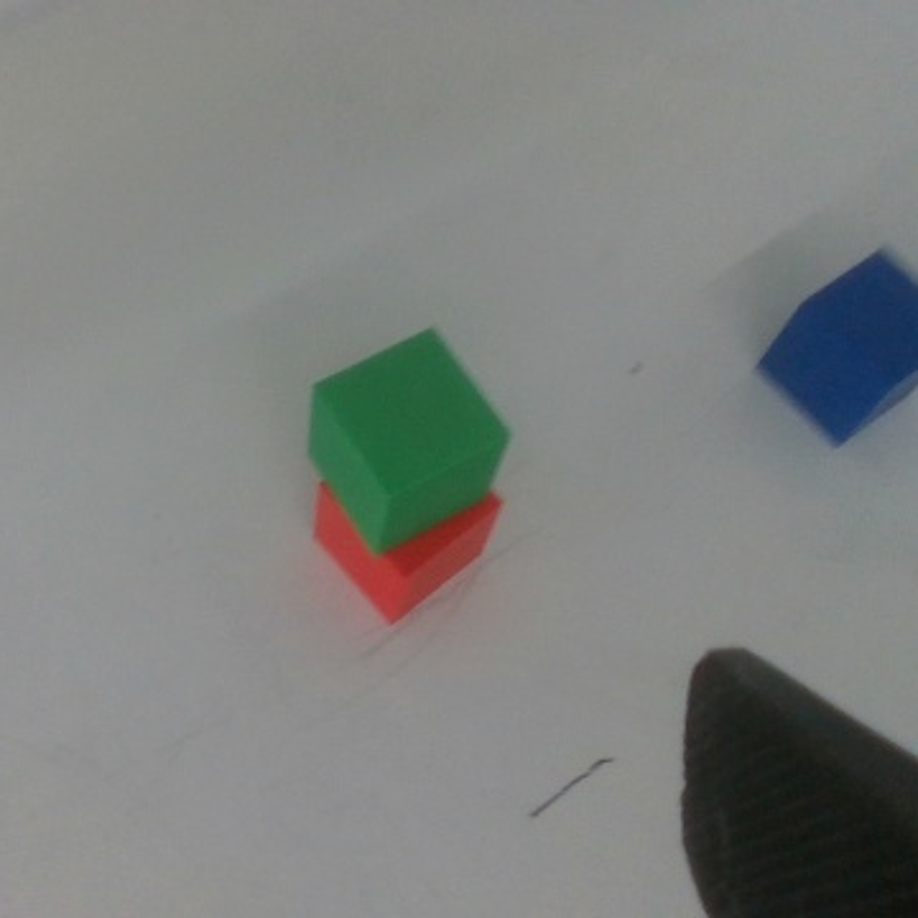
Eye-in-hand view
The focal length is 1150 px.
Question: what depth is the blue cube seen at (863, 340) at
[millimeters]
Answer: Around 454 millimeters.

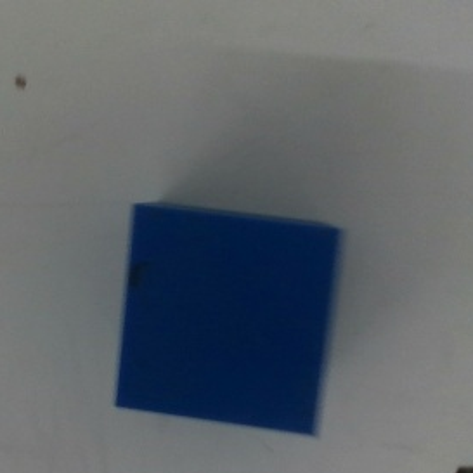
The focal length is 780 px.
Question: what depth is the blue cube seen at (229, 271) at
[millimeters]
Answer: Around 184 millimeters.

